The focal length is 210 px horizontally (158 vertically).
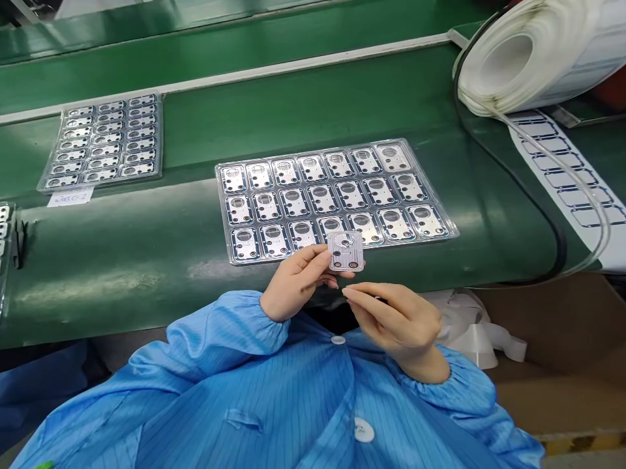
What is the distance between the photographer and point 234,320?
21.6cm

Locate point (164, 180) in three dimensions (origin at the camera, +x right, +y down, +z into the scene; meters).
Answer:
(-0.262, -0.130, 0.319)

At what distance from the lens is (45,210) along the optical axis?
262 millimetres

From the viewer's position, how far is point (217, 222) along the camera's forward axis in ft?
1.009

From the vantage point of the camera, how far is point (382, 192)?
0.357 m

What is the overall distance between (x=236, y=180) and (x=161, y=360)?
344mm

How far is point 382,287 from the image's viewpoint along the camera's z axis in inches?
9.36

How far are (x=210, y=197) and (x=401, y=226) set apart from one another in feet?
0.986

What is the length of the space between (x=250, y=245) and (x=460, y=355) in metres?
0.320

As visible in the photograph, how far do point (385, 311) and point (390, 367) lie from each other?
5.70 inches

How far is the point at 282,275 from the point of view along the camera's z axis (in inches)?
9.45

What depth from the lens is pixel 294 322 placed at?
13.42 inches

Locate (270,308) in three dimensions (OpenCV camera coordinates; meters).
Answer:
(-0.047, 0.108, 0.223)

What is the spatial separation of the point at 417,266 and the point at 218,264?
0.943 feet

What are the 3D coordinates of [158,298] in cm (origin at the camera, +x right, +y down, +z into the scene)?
(-22.3, 12.5, 25.6)

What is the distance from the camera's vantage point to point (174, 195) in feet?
1.022

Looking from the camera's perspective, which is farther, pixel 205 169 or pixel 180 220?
pixel 205 169

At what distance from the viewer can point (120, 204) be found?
0.290m

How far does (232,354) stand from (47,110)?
748 millimetres

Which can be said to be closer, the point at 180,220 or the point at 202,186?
the point at 180,220
